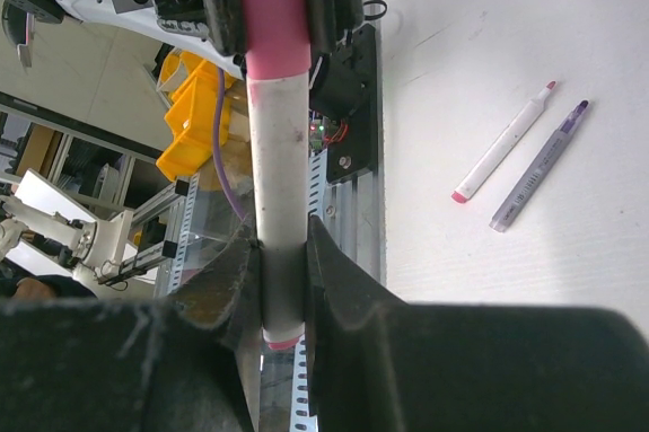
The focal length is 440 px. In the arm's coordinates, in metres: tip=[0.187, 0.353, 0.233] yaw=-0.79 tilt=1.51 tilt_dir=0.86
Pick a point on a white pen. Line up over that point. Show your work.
White pen: pixel (532, 111)
Going straight down, the gripper lands at: (574, 323)
Offset right in the picture ≈ 0.025 m (as if seen from straight overhead; perspective puts the point's pixel left of the landing spot)
Offset up in the picture ≈ 0.144 m
Picture right, in the arm's axes = (cos(yaw), sin(yaw)) = (cos(-0.79), sin(-0.79)) = (0.704, -0.710)
Picture up, in the arm's axes = (-sin(yaw), cos(yaw)) = (0.710, 0.704)
Move = offset right × picture right + offset up × picture up = 0.025 × (0.704, -0.710) + 0.144 × (0.710, 0.704) = (0.120, 0.084) m
New position = tip + move = (0.187, 0.353) + (0.120, 0.084) = (0.307, 0.437) m
Distance to move = √(0.120² + 0.084²) = 0.146 m
Lined up to begin with (within 0.02 m)? 0.146 ≥ 0.02, so no
